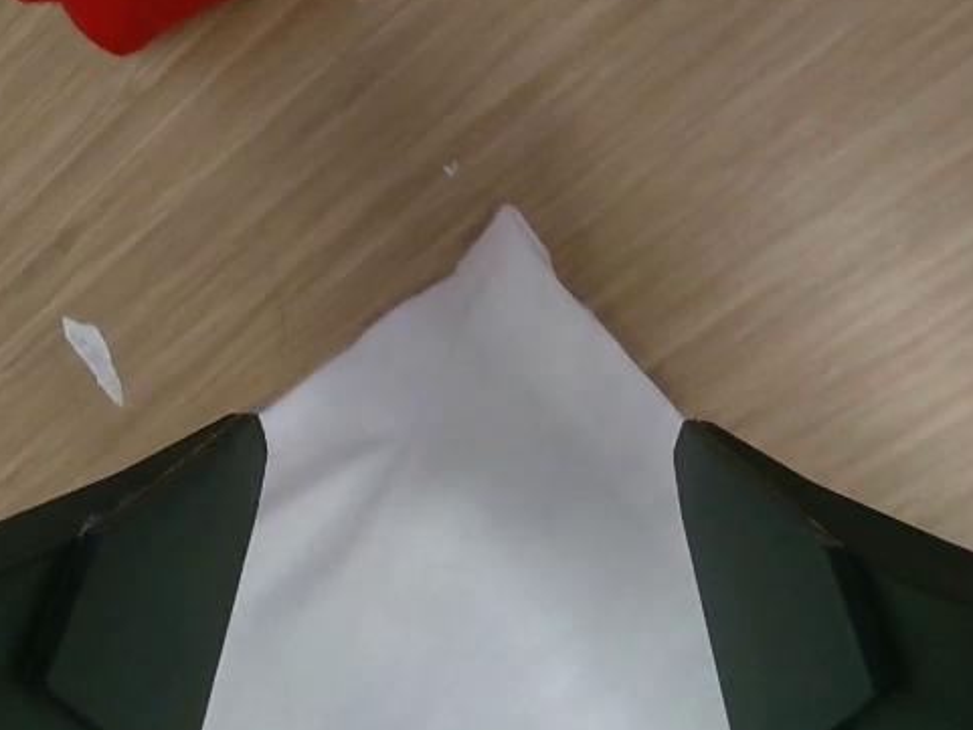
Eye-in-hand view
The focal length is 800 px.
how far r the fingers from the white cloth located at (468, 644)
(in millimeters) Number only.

95

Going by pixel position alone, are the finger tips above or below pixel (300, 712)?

above

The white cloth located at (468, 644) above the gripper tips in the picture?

no

